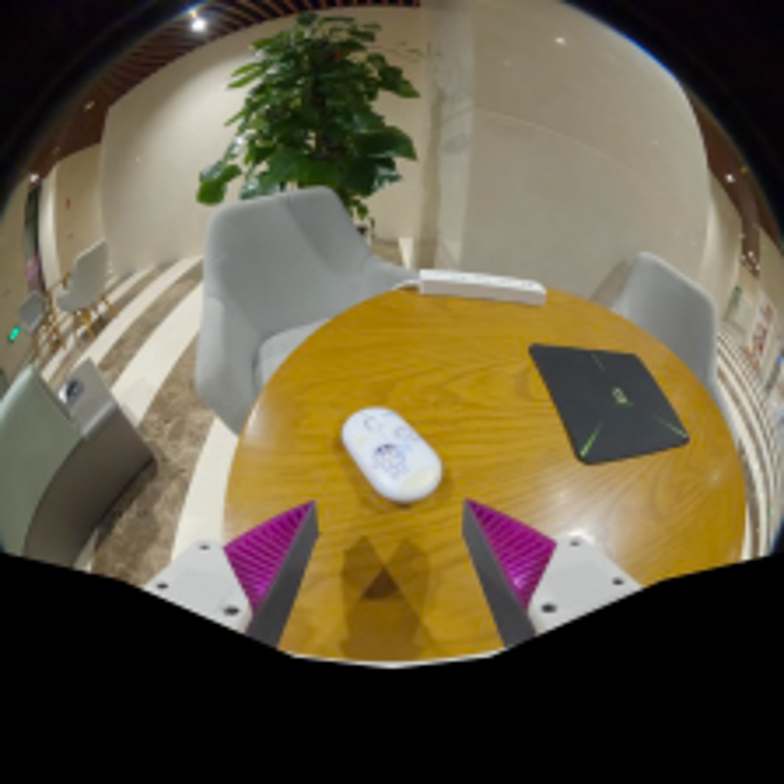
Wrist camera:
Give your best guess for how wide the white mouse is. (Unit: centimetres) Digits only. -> 5.6
